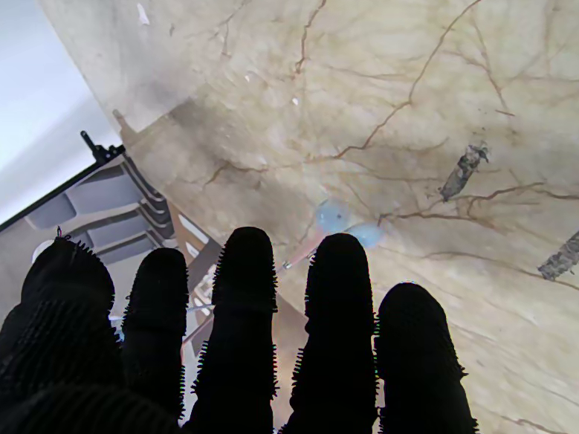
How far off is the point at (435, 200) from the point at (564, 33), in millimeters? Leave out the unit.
100

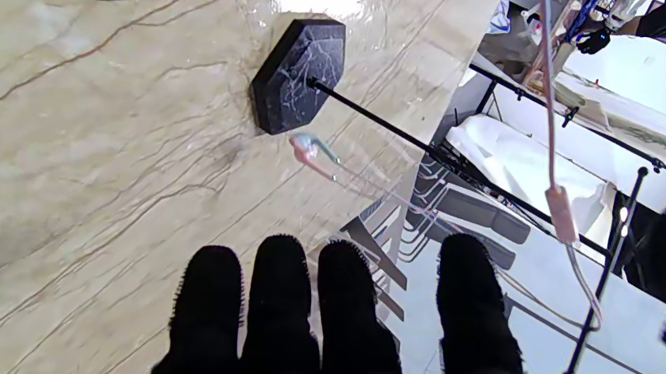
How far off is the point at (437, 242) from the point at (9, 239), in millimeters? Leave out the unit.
852

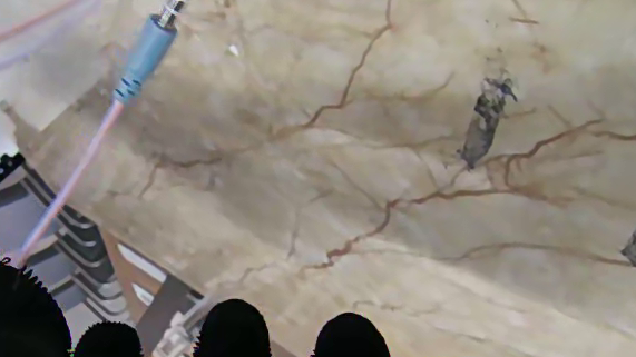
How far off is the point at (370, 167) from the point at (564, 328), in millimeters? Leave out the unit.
97

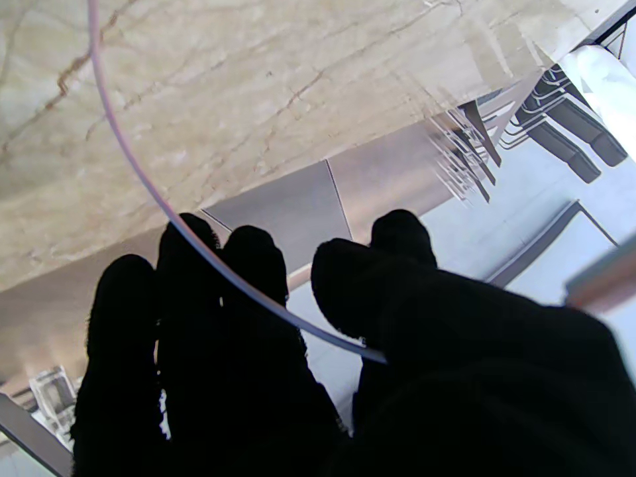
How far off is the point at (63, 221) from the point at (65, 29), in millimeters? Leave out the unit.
168

